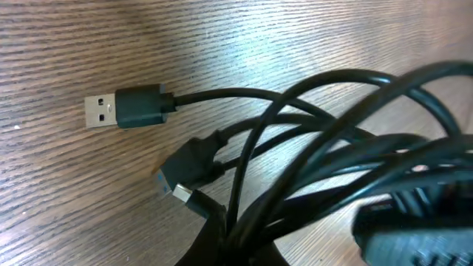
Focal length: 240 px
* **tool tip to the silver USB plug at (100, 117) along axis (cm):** 2.0
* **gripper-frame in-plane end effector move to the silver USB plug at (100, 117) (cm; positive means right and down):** [-5.5, -3.5]
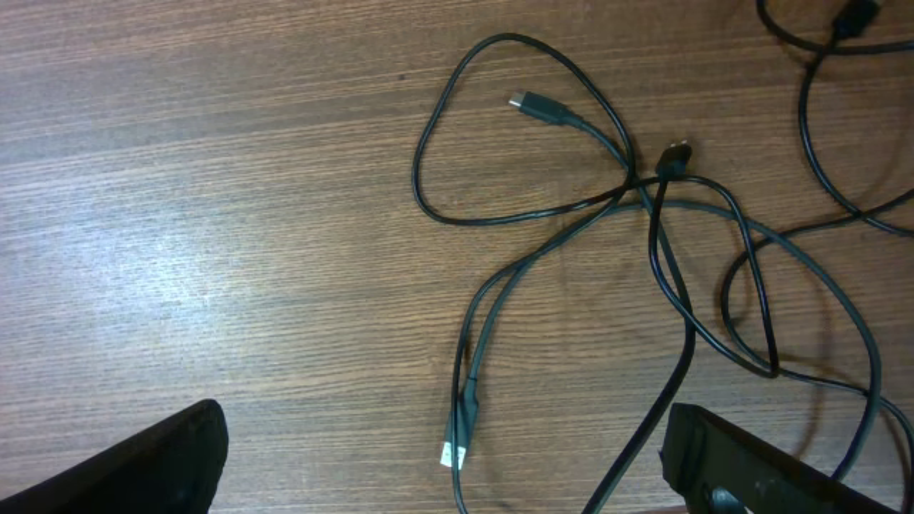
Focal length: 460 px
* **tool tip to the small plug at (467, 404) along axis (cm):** 12.2
